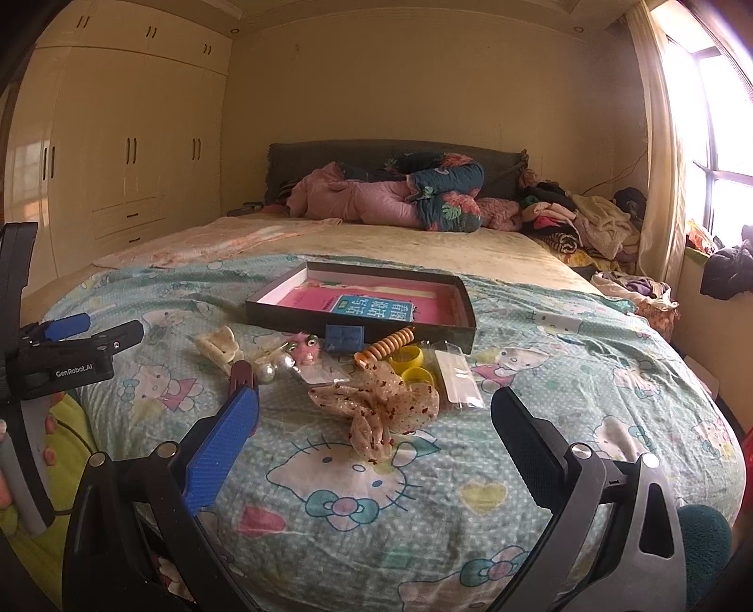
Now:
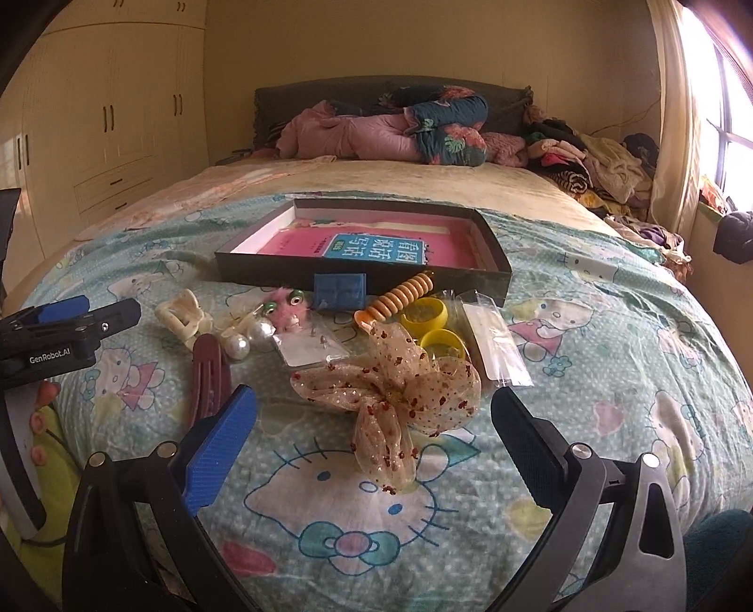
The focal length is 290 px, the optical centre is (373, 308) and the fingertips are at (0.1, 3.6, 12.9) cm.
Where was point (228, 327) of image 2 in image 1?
[260, 357]
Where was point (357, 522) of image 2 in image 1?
[349, 491]
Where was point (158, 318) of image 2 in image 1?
[197, 346]
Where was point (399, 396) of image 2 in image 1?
[383, 408]
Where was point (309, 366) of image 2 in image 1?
[321, 385]
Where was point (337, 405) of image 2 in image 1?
[340, 410]
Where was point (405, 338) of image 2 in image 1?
[390, 371]
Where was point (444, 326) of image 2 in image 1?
[420, 366]
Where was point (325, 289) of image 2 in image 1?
[333, 336]
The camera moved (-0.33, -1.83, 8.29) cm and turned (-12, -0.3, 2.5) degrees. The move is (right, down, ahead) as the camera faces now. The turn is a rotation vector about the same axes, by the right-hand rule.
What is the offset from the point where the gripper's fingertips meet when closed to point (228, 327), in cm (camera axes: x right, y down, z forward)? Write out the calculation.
In image 1: (260, 357)
Lens distortion: too large to triangulate
Depth ≈ 19.9 cm
Right of the camera ≈ -10.9 cm
Down from the camera ≈ 1.4 cm
From the fingertips = (right, down, depth) − fingertips = (-10.9, 1.4, 19.9) − (0.1, 3.6, 12.9) = (-11.0, -2.2, 7.0) cm
Between the fingers? no
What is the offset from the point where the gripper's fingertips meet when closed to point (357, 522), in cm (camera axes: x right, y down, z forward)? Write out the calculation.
In image 1: (349, 491)
Lens distortion: too large to triangulate
Depth ≈ 12.0 cm
Right of the camera ≈ -0.9 cm
Down from the camera ≈ 11.1 cm
From the fingertips = (right, down, depth) − fingertips = (-0.9, 11.1, 12.0) − (0.1, 3.6, 12.9) = (-1.0, 7.5, -0.9) cm
Between the fingers? no
